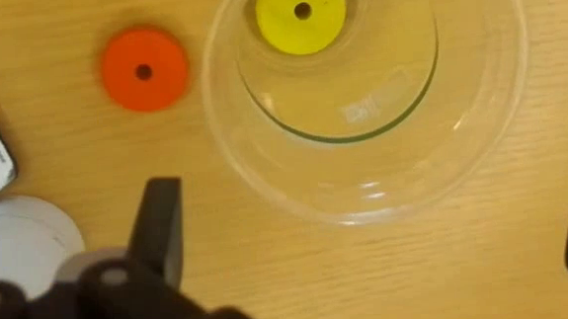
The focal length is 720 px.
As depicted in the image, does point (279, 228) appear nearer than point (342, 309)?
Yes

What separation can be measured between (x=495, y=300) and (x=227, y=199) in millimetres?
152

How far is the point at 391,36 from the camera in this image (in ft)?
1.041

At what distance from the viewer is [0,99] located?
300 millimetres

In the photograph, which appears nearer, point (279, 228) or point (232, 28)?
point (232, 28)

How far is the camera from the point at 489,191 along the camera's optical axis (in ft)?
1.172

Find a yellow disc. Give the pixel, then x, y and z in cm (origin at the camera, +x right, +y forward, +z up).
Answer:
[288, 30], at (0.2, 29.9, 5.4)

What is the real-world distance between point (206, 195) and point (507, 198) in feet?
0.478

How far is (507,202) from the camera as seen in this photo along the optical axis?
362 millimetres

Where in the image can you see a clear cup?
[477,75]

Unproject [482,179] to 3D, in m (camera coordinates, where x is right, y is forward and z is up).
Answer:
(0.094, 0.354, -0.009)

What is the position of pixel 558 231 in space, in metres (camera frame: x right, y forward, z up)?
(0.136, 0.373, -0.035)

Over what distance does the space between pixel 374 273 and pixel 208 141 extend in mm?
110

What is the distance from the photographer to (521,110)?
34.2 cm

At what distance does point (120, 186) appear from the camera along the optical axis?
325 millimetres

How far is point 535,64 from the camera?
1.094 feet

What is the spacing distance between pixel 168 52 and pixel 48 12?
0.052 meters

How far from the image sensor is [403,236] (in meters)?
0.360

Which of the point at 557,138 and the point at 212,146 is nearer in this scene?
the point at 212,146
